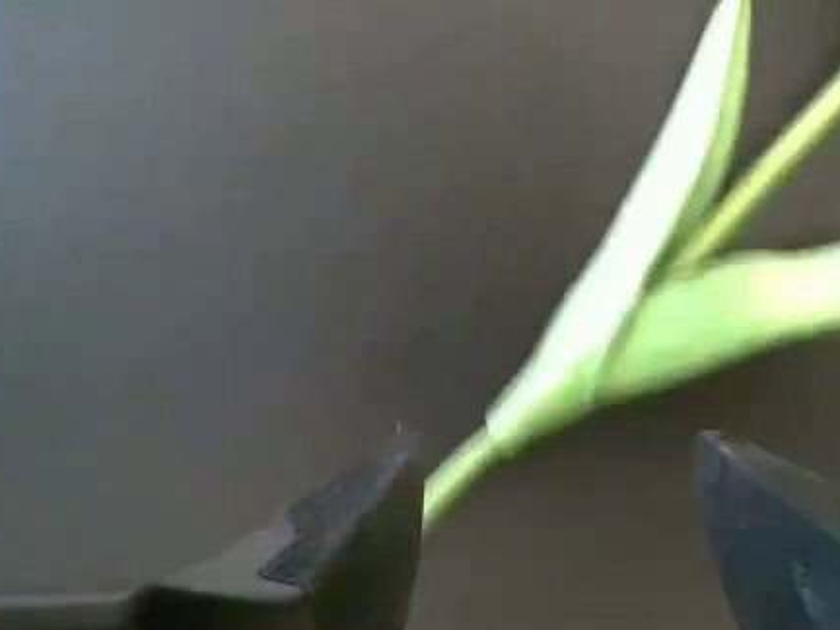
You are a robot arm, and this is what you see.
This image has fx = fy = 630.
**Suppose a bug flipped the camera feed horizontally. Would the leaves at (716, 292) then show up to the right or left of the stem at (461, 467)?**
Left.

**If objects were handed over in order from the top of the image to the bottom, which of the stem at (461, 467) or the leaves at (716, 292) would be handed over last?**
The stem.

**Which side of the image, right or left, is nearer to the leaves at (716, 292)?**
Right.

